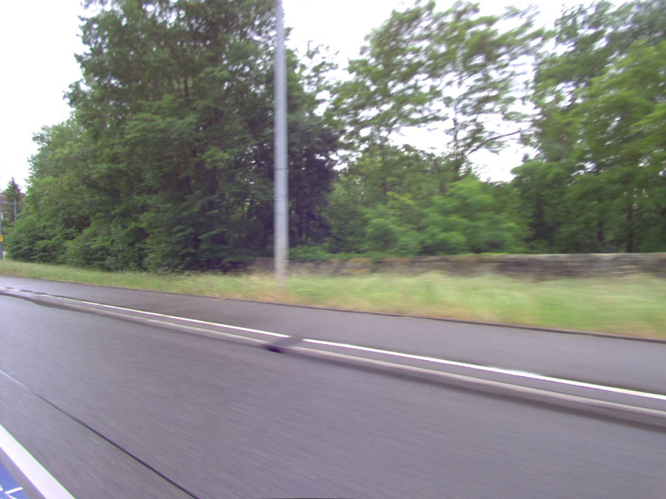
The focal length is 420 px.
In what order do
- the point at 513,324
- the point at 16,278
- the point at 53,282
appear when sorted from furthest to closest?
the point at 16,278 > the point at 53,282 > the point at 513,324

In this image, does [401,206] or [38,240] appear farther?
[38,240]

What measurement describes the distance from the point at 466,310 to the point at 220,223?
43.1 ft

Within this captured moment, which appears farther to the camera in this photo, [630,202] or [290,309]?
[630,202]

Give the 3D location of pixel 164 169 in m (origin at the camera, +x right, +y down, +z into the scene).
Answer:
(-6.99, -3.22, 16.82)

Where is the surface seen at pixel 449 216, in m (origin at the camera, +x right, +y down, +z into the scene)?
(4.10, -1.14, 14.92)

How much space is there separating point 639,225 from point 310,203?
24626 millimetres

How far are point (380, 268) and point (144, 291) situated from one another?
8422mm

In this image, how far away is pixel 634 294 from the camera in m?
7.77

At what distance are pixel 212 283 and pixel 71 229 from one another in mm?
29324

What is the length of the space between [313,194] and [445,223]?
856 cm

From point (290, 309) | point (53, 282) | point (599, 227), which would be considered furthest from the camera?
point (599, 227)

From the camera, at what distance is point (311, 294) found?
9.98 meters

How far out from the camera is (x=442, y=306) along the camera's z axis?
8.27m

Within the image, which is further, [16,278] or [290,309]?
[16,278]

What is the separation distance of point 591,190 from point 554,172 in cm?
641

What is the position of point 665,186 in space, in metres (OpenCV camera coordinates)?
(12.87, -2.38, 16.91)

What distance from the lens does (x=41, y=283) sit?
2032cm

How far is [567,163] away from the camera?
944 inches

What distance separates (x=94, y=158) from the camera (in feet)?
83.8

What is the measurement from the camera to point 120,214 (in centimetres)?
2445

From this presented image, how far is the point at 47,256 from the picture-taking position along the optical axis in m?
34.1

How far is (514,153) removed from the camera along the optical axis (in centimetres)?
2155
